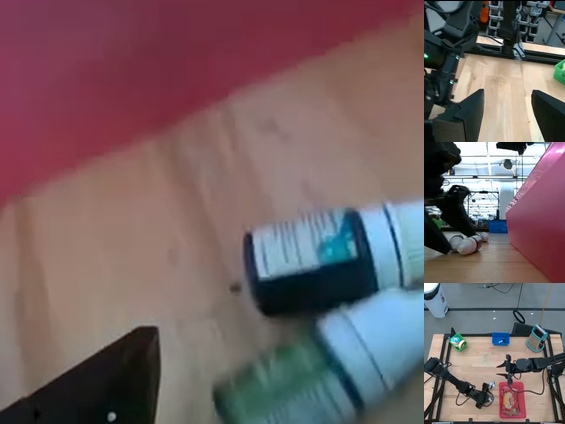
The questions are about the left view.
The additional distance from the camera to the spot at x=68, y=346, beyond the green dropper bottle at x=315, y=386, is 1.4 in.
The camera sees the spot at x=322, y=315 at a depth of 4.6 in.
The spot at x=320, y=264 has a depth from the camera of 4.2 in.
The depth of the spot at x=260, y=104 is 5.9 in.
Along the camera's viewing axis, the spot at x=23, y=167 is 5.9 in out.
